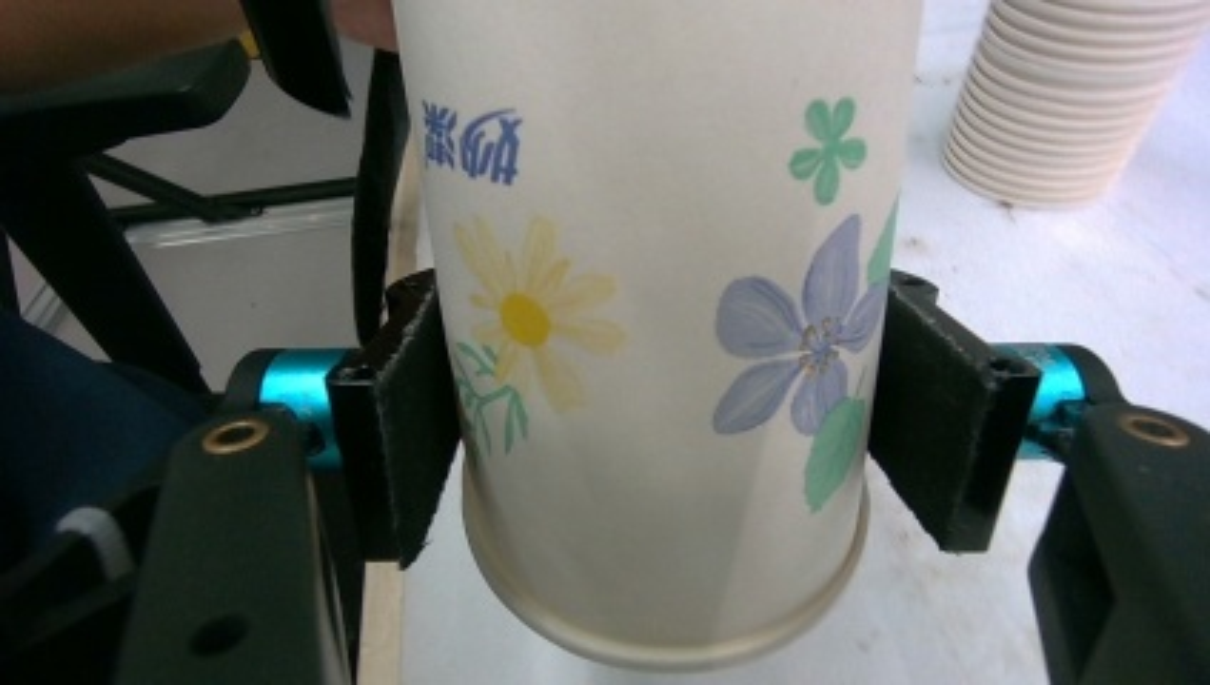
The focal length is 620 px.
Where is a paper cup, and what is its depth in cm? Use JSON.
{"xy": [660, 138], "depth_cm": 6.1}
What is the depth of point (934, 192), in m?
0.280
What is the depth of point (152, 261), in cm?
132.9
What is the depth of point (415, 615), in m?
0.175
